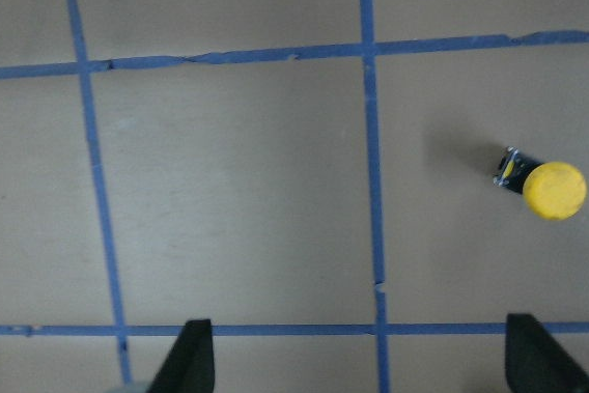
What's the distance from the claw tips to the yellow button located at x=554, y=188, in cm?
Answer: about 21.2 cm
